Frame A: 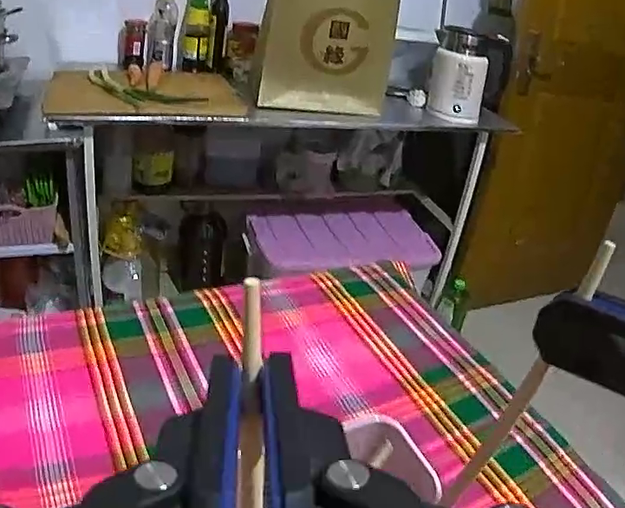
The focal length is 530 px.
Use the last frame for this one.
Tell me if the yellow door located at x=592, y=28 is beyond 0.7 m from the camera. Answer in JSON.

{"answer": true}

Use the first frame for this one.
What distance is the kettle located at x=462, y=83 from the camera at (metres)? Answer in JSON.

{"answer_m": 1.26}

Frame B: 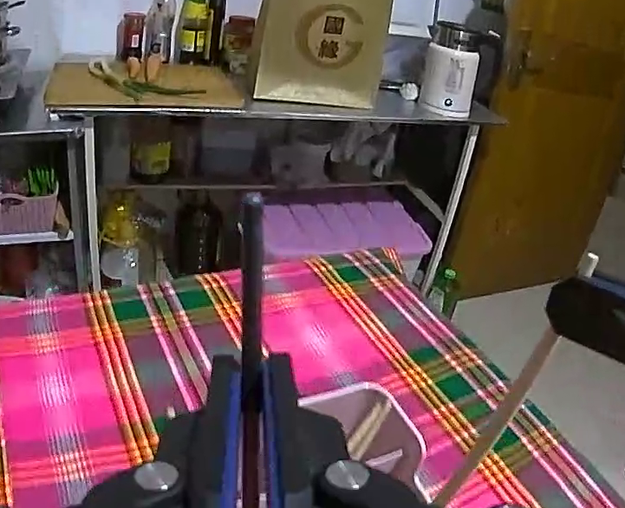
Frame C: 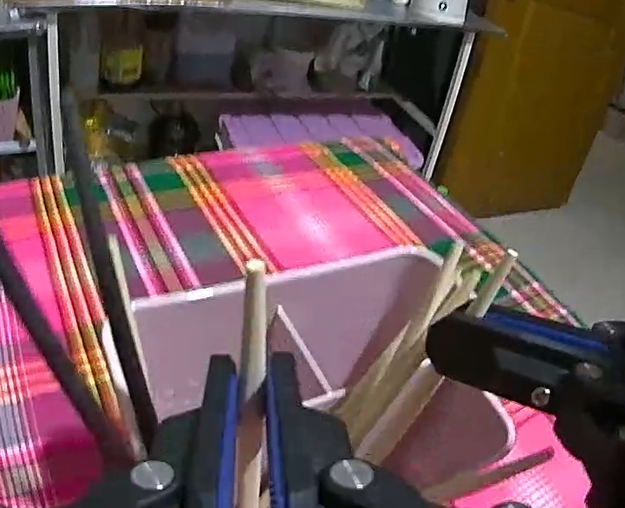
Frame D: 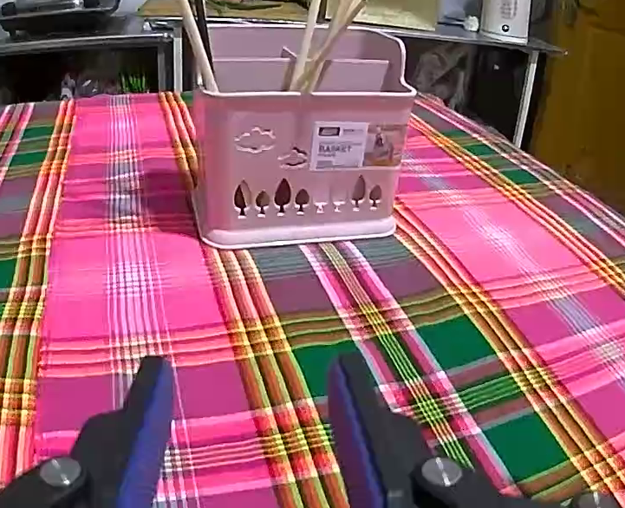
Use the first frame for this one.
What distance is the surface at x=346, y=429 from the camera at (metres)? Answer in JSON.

{"answer_m": 0.30}

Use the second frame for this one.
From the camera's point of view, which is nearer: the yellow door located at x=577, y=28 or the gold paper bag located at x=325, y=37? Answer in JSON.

{"answer": "gold paper bag"}

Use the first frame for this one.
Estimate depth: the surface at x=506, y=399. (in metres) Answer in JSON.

{"answer_m": 0.52}

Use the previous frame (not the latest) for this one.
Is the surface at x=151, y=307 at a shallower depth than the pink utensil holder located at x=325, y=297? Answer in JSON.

{"answer": true}

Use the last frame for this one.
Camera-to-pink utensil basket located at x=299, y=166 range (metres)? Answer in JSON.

{"answer_m": 0.35}

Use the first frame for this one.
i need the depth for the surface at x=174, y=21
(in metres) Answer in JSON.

{"answer_m": 1.33}

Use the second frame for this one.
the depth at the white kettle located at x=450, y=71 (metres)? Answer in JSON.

{"answer_m": 1.28}

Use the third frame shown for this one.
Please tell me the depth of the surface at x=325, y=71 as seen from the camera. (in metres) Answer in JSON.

{"answer_m": 1.51}

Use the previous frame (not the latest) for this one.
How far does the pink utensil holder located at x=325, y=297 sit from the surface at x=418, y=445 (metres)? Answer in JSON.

{"answer_m": 0.10}

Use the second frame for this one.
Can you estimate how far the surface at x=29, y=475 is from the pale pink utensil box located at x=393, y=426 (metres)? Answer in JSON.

{"answer_m": 0.29}

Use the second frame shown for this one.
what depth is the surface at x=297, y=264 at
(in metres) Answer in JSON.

{"answer_m": 0.70}

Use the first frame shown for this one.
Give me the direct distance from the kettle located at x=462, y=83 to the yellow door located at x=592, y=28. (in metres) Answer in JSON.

{"answer_m": 0.61}

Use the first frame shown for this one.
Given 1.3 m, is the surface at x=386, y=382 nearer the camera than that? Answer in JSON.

{"answer": true}

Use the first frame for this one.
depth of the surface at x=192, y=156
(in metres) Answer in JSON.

{"answer_m": 1.46}

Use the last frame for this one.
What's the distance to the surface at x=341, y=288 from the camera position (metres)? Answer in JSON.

{"answer_m": 0.34}

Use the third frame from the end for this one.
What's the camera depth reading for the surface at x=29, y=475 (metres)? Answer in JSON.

{"answer_m": 0.37}

